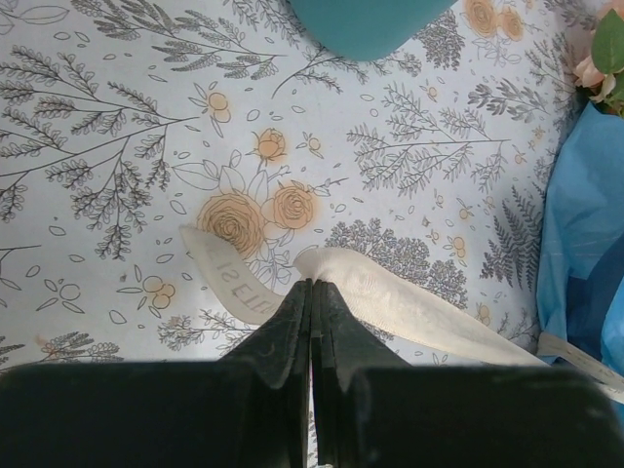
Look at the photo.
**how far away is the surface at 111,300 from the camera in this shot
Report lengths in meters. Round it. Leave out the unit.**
0.21

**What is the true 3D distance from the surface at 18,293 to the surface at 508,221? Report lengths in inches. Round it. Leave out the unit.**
13

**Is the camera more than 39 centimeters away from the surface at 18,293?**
No.

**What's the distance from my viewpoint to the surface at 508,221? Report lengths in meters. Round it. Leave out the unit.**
0.35

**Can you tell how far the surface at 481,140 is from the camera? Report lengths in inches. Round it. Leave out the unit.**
13

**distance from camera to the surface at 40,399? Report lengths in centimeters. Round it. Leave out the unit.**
3

